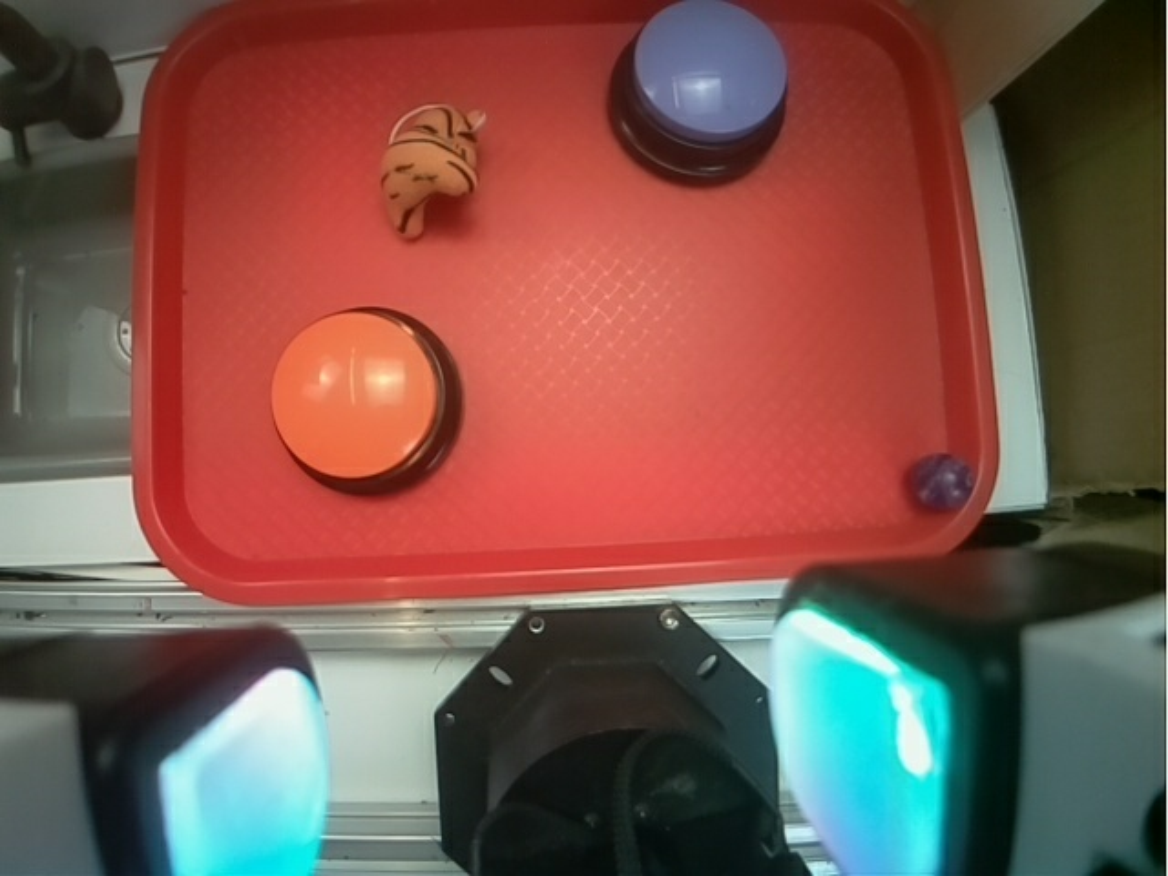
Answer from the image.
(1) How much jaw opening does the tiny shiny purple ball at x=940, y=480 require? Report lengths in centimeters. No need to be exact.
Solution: 3cm
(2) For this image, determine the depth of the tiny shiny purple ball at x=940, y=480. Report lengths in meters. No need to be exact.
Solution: 0.28m
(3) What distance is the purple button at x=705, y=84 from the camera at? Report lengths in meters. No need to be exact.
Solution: 0.28m
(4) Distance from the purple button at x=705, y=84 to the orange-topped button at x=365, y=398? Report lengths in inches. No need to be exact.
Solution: 8in
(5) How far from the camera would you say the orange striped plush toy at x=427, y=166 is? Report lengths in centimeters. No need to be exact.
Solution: 27cm
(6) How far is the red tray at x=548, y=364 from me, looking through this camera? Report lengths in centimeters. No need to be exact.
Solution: 30cm
